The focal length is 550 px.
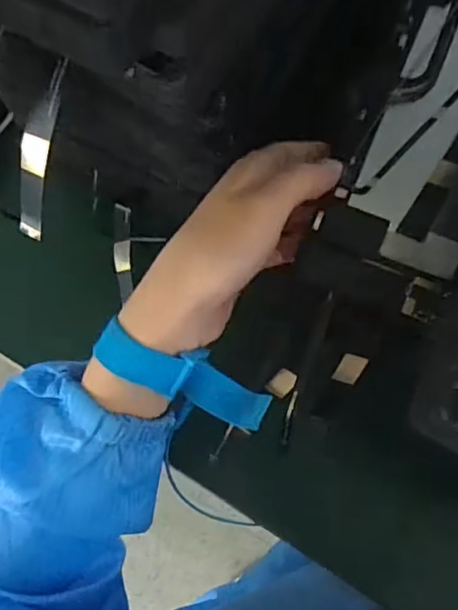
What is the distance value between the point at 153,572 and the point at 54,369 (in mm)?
879

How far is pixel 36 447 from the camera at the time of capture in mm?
254

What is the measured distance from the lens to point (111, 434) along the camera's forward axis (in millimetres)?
247

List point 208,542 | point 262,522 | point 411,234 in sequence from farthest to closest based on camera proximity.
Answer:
point 208,542
point 262,522
point 411,234

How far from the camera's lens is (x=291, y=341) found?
0.349m

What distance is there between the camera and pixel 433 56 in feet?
1.109

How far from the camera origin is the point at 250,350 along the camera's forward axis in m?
0.355

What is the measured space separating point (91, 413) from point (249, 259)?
0.325ft

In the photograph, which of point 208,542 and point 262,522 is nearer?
point 262,522

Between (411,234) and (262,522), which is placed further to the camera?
(262,522)

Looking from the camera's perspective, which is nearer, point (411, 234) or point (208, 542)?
point (411, 234)

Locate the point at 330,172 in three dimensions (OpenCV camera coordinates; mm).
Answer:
(44, -54, 269)

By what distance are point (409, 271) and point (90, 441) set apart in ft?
0.579

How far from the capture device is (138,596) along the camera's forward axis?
0.964m

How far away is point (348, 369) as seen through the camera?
0.337 metres

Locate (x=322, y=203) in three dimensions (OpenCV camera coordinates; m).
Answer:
(0.046, -0.047, 0.304)

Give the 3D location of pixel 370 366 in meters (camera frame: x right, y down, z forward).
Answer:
(0.084, 0.041, 0.335)

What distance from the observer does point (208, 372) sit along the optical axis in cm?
26.4

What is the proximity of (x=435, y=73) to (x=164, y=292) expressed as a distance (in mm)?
198

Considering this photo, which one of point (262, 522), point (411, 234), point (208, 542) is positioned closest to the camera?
point (411, 234)

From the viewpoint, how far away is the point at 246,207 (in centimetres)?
24.9

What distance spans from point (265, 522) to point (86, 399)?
16.9 centimetres

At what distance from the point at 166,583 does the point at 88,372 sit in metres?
0.906
